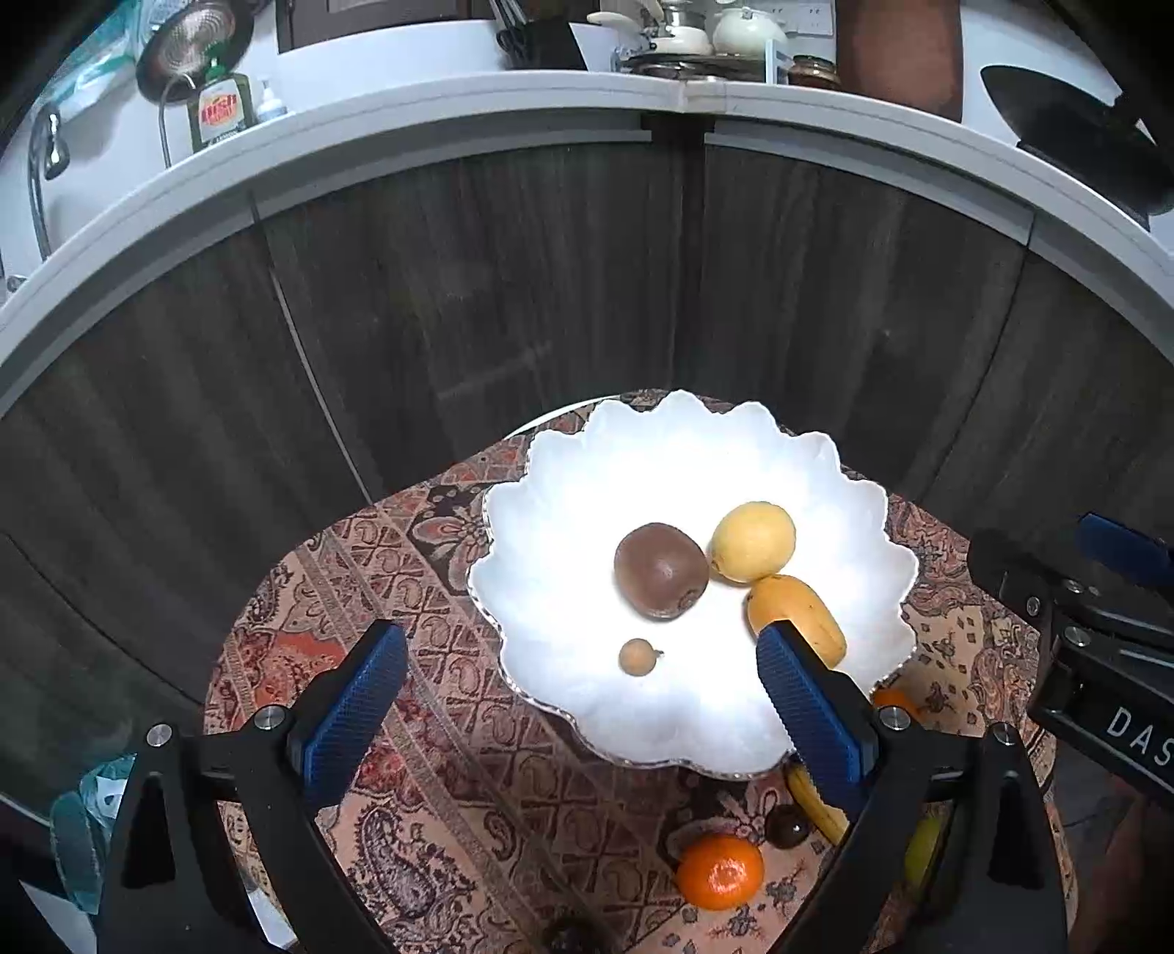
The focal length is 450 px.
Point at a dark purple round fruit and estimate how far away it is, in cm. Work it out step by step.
Location: (662, 571)
Opposite edges: (625, 536), (693, 604)
Span in pixels = √((693 − 625)² + (604 − 536)²) = 96 px
Physical span ≈ 6.1 cm
Distance from the camera = focal length × physical span / span in pixels = 450 × 6.1 / 96 = 28.6 cm
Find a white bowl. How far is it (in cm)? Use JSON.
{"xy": [679, 461], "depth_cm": 35.9}
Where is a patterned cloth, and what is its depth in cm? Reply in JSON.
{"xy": [478, 826], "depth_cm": 20.6}
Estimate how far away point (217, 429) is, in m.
0.299
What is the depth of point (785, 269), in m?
0.392
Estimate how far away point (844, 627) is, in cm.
26.0
